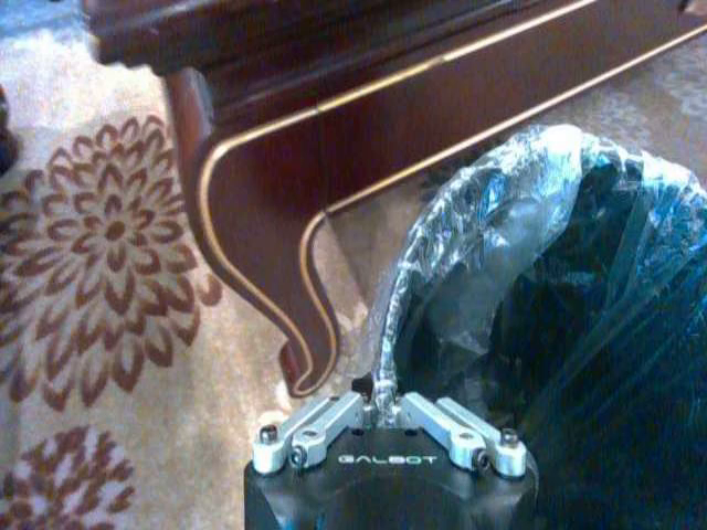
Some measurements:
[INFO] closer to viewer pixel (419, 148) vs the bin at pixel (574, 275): The bin at pixel (574, 275)
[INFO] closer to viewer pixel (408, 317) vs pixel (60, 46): Pixel (408, 317)
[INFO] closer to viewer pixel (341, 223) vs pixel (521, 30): Pixel (521, 30)
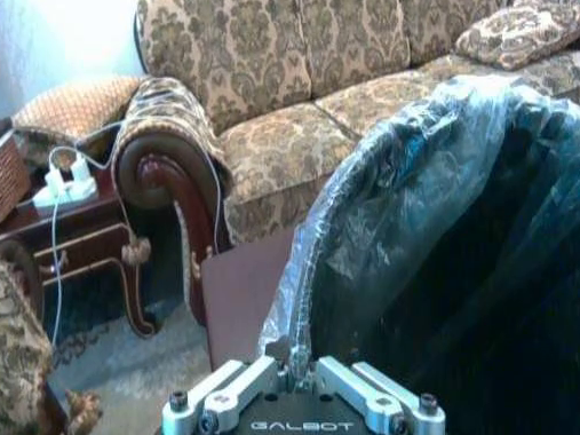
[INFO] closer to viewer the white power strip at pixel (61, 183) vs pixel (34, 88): The white power strip at pixel (61, 183)
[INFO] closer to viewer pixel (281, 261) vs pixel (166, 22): Pixel (281, 261)
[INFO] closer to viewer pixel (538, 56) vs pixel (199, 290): Pixel (199, 290)
